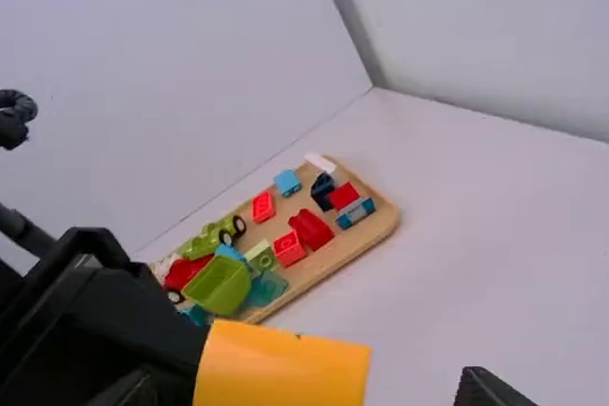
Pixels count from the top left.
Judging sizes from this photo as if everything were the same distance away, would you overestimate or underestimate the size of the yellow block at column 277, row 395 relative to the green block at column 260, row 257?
overestimate

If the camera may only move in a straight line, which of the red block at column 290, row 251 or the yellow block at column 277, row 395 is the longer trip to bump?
the red block

